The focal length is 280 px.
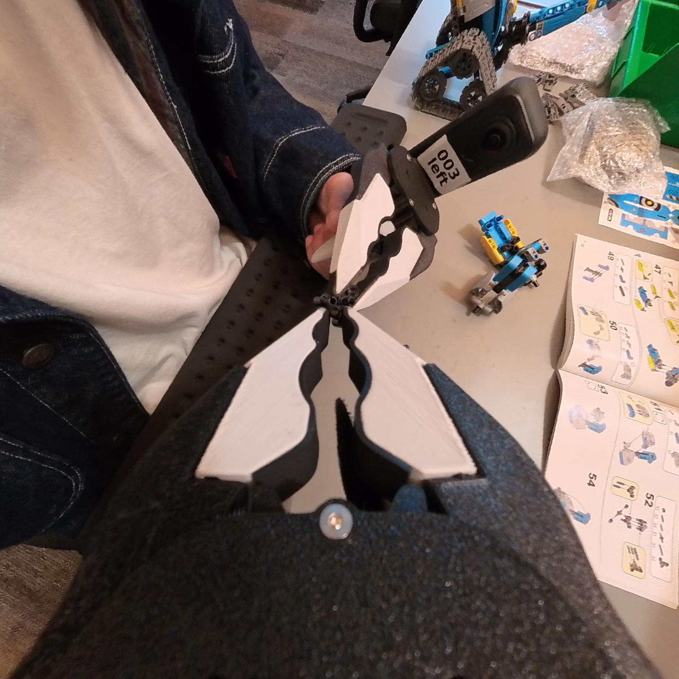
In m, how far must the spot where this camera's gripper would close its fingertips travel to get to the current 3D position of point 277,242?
0.226

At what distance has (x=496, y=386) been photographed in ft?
1.018

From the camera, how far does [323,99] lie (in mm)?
1409

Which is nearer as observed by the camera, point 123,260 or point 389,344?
point 389,344

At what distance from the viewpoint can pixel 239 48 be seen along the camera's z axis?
247 mm

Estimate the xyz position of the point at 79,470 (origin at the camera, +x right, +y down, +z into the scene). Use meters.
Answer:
(-0.205, 0.104, 0.225)

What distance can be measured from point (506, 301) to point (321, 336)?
275mm

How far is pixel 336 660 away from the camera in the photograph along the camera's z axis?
3.8cm

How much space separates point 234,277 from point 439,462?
0.319m

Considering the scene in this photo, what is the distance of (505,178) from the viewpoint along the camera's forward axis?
0.391 m

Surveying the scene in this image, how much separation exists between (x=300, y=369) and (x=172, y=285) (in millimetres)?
229

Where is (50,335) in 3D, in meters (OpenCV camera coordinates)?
(-0.183, -0.003, 0.180)

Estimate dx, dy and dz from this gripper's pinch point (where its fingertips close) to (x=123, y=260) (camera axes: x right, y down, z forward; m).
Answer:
(-0.163, -0.045, 0.063)

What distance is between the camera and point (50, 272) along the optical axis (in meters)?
0.171

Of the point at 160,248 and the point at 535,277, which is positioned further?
the point at 535,277

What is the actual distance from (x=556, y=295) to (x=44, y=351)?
479 mm

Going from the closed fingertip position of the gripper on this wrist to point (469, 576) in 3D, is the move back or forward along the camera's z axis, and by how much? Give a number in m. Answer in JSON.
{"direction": "back", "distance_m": 0.107}

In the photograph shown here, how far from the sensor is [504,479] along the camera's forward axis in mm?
62

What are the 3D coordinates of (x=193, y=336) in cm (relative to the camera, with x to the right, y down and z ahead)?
(-15.2, -0.3, 29.6)

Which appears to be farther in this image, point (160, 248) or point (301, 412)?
point (160, 248)

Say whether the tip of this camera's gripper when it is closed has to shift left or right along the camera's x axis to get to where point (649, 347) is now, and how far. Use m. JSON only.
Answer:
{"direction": "right", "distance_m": 0.329}

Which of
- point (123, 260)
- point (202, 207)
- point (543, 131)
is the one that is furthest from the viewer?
point (202, 207)

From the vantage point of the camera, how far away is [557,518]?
55 mm

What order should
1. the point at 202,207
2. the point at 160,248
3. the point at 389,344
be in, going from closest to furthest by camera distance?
the point at 389,344 < the point at 160,248 < the point at 202,207

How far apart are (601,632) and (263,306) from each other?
31.0cm

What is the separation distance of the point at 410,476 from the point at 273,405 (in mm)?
40

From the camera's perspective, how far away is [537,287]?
344mm
